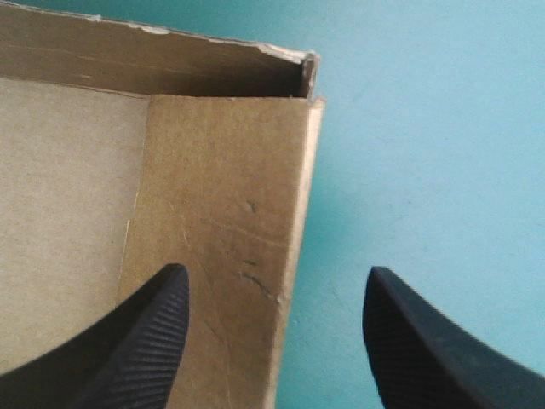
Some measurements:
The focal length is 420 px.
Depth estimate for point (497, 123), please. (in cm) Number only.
22.8
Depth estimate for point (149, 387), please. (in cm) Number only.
9.0
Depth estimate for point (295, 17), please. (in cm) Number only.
23.2
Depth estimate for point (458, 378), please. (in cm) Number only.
6.9
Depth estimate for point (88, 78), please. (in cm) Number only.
20.1
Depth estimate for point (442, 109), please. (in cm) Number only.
22.9
